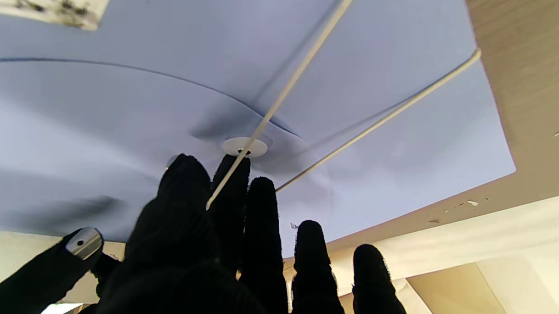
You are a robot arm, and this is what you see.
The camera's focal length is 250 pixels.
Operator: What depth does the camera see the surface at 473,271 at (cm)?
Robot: The depth is 34.1 cm.
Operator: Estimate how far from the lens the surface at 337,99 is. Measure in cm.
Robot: Roughly 11.1 cm from the viewpoint.
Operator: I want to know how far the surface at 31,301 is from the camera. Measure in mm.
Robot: Around 100 mm.
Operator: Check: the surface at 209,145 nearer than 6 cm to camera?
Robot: nope
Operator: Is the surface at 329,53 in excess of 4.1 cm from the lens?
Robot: yep
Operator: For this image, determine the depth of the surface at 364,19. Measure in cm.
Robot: Roughly 8.6 cm from the viewpoint.
